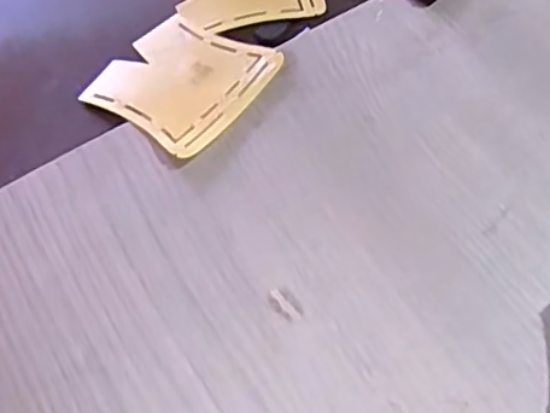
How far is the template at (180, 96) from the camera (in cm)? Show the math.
Opposite edges: (275, 49), (173, 157)
Real size ≈ 7.5 cm
Size in pixels = √((275 - 173)² + (157 - 49)²) = 149 px
Focal length ≈ 680 px
Depth = focal length · real size / size in pixels = 680 · 7.5 / 149 = 34.2 cm
